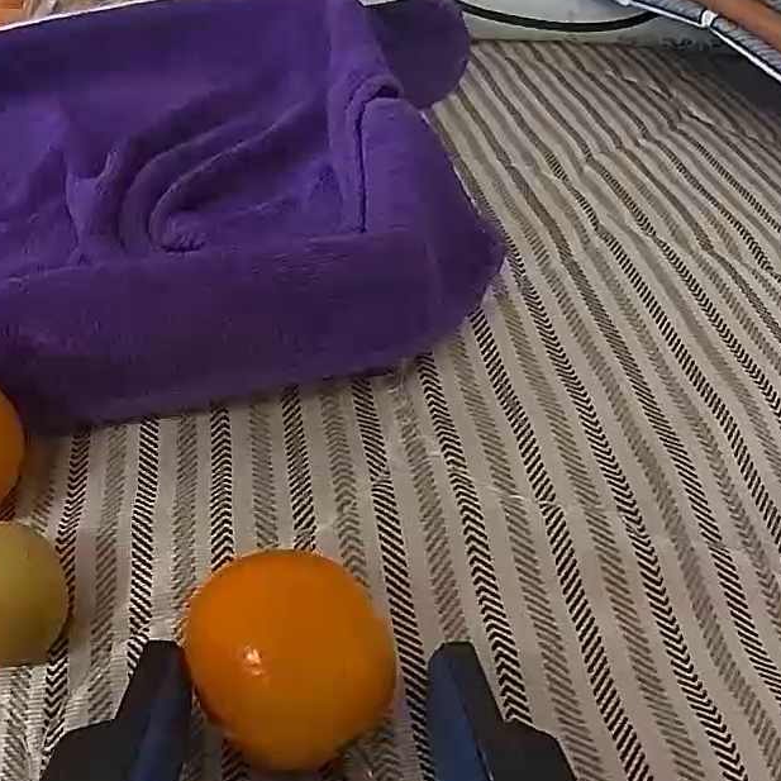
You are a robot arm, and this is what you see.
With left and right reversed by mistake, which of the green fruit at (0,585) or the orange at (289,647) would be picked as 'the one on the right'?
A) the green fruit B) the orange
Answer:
A
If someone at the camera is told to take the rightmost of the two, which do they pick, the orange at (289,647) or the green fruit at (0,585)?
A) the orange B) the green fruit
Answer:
A
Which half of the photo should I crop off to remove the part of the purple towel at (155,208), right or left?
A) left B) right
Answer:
A
